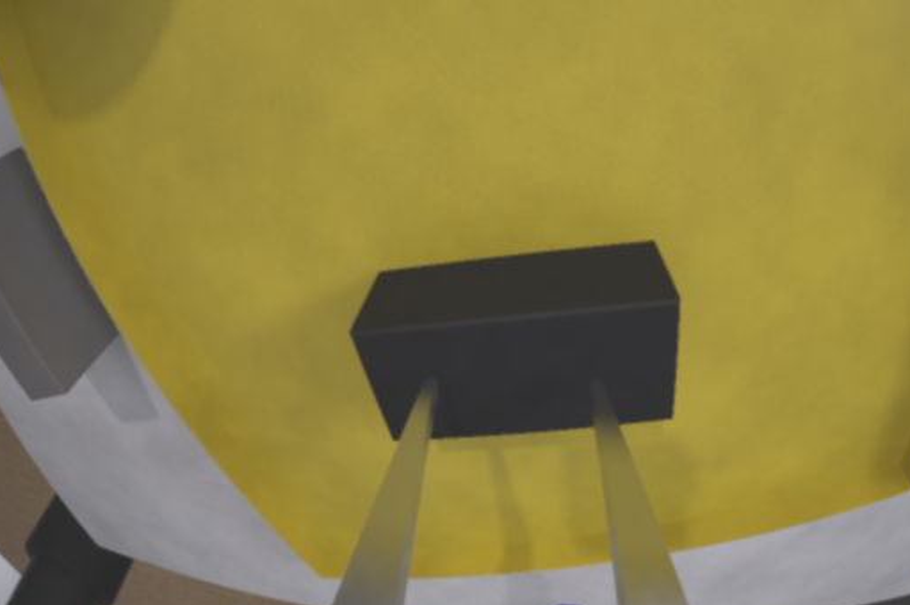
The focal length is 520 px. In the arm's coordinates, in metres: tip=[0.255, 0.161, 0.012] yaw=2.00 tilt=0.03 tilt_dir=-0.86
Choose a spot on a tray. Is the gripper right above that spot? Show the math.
Tray: at (520, 141)
Where the gripper would land: (514, 370)
Offset right in the image ≈ 0.000 m
Offset up in the image ≈ 0.042 m
Image right, in the arm's axes = (cos(yaw), sin(yaw)) = (cos(2.00), sin(2.00)) = (-0.416, 0.909)
Image up, in the arm's axes = (-sin(yaw), cos(yaw)) = (-0.909, -0.416)
Move = offset right · image right + offset up · image up = 0.000 · (-0.416, 0.909) + 0.042 · (-0.909, -0.416) = (-0.038, -0.017) m
Target = tip + move = (0.255, 0.161) + (-0.038, -0.017) = (0.217, 0.144) m
Length of the move = √((-0.038)² + (-0.017)²) = 0.042 m
Lined up (within 0.02 m)? 0.042 ≥ 0.02, so no
